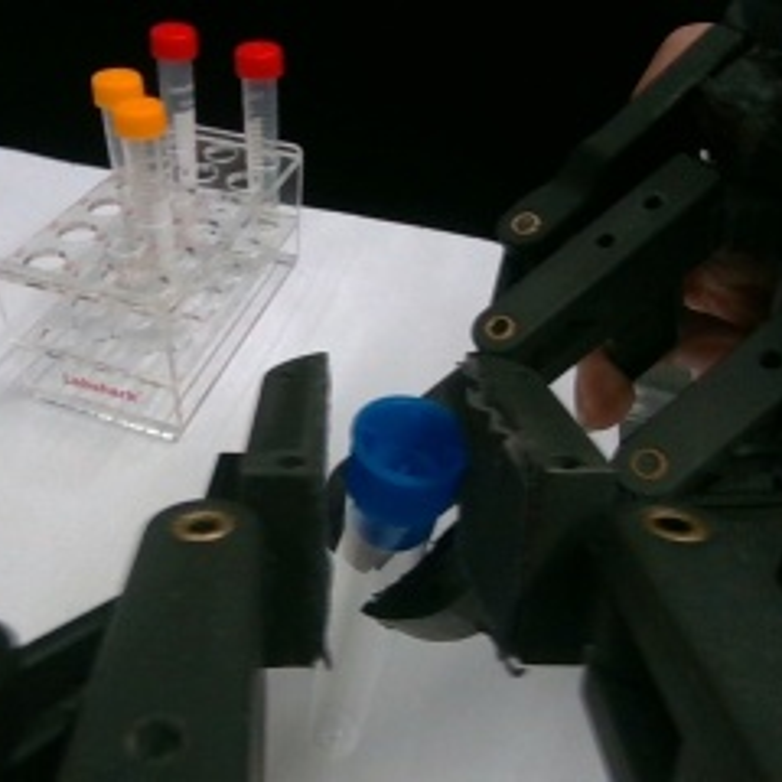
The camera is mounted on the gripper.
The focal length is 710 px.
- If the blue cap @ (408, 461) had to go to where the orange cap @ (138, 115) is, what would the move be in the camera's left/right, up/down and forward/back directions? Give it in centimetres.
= left: 8.8; up: 12.1; forward: 18.6
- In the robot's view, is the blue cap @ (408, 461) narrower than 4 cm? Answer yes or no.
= Yes.
